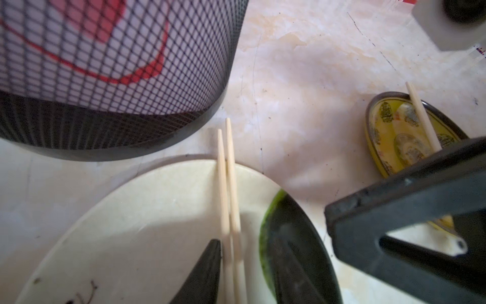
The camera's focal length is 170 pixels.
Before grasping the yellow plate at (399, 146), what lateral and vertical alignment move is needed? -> right: 0.166m / up: 0.008m
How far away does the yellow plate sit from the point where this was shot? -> around 0.185m
